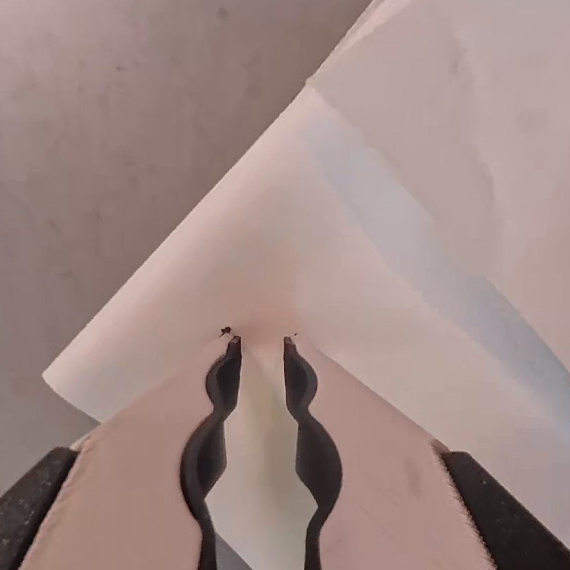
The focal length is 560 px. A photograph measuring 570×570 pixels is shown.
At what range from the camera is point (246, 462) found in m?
0.150

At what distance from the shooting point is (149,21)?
17.7cm

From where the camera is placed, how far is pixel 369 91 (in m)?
0.165

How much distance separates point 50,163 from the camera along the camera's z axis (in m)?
0.170

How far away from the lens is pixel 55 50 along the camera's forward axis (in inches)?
6.96

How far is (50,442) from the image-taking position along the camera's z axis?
15.4 cm

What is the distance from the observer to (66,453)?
0.301ft

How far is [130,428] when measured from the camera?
0.320ft

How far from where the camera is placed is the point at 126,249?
0.164 metres
